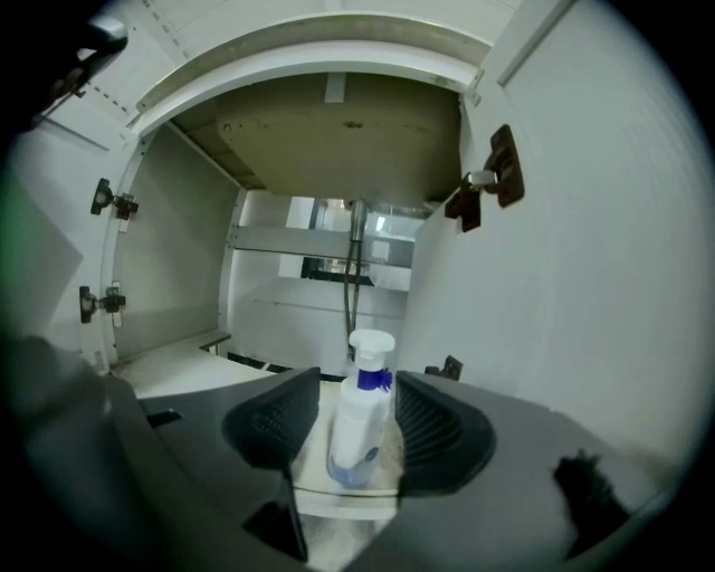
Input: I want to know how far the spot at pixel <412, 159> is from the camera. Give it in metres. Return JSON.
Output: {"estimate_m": 0.228}
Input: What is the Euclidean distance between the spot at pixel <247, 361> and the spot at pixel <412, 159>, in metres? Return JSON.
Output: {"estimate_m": 0.817}
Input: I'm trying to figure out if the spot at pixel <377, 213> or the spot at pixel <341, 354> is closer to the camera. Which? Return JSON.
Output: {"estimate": "spot at pixel <341, 354>"}
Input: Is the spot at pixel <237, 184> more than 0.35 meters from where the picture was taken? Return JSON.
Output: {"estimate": true}
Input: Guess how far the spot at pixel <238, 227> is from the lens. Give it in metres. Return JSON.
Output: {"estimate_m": 0.515}
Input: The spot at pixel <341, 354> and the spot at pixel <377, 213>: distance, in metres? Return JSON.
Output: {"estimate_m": 0.710}
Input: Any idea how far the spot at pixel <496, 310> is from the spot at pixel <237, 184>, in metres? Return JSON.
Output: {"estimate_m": 0.750}
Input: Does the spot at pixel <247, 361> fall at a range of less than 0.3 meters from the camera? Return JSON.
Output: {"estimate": false}
